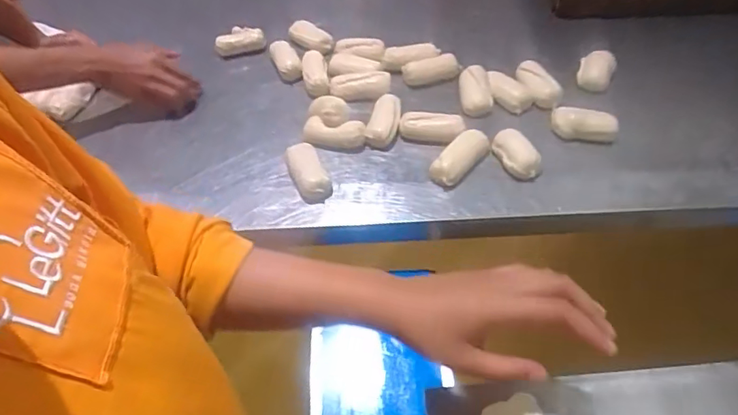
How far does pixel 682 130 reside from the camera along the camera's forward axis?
0.700 meters

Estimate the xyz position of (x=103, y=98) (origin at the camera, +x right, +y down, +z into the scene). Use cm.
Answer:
(-43.1, -17.6, 83.0)

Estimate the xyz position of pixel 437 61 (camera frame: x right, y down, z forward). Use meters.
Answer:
(0.113, -0.240, 0.839)

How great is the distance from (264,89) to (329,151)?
9.13 inches

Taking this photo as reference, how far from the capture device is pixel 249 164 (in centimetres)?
80.5

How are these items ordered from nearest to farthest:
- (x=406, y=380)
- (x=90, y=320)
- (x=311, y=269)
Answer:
(x=90, y=320)
(x=311, y=269)
(x=406, y=380)

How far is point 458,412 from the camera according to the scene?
431 mm

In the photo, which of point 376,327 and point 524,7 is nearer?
point 376,327

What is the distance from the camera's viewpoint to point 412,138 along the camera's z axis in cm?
75.3

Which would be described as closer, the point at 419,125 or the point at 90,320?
the point at 90,320

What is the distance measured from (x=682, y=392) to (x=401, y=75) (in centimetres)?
59.7

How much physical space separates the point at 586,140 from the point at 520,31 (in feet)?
1.398

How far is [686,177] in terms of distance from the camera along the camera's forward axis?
649 millimetres

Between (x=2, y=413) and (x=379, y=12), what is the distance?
135.7cm

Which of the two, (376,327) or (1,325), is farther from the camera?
(376,327)

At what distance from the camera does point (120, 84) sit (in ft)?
2.656

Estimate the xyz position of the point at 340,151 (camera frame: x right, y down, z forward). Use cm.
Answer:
(-4.2, -8.3, 75.1)

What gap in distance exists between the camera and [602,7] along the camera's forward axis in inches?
34.29

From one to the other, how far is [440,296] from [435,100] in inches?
21.14

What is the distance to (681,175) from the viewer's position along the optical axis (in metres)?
0.650

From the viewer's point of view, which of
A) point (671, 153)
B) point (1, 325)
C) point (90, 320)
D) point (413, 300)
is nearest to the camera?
point (1, 325)

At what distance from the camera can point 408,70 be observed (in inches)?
33.13
